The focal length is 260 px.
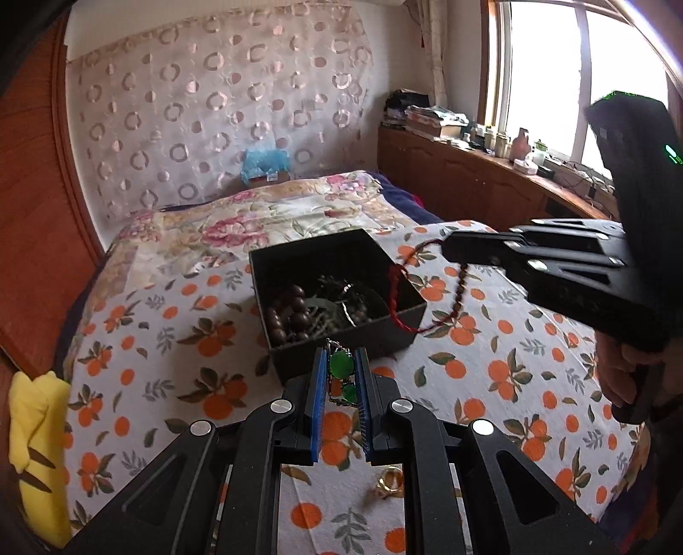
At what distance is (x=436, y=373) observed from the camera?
217 mm

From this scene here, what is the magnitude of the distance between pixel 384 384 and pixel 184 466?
73mm

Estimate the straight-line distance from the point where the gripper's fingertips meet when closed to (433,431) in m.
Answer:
0.071

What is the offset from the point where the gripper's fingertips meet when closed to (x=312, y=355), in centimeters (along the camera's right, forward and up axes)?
(-2.0, 5.8, -1.3)

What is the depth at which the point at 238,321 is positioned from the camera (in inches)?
10.16

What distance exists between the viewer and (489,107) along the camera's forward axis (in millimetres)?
1317

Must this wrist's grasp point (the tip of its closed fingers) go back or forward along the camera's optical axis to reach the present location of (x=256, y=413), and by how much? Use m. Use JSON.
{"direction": "back", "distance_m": 0.057}

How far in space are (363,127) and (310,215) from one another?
134.4cm

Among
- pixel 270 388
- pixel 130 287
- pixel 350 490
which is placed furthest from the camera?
pixel 130 287

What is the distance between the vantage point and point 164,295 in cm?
28.2

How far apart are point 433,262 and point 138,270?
94.8 centimetres

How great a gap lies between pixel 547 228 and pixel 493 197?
1368 mm

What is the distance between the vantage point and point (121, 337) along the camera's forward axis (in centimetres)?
22.9

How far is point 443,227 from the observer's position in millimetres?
408

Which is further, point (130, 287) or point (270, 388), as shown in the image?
point (130, 287)

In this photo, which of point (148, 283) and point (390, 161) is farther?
point (390, 161)

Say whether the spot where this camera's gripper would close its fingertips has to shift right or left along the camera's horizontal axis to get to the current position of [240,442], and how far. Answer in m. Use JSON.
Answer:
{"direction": "left", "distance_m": 0.028}

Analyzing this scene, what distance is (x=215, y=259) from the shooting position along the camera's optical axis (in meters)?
0.760

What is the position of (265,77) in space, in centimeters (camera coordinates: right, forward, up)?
(-53.7, 134.8, 151.5)

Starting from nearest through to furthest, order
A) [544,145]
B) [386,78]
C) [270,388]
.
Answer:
[270,388], [544,145], [386,78]

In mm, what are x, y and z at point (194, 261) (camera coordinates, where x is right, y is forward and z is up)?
(-514, 813, 103)

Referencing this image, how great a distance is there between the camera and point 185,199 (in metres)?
1.668

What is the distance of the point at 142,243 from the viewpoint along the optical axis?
2.887 feet

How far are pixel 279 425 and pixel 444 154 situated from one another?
1.770 metres

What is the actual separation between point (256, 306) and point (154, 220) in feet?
3.815

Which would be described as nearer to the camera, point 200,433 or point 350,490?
point 200,433

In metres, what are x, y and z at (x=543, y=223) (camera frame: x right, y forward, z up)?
(0.140, 0.137, 0.046)
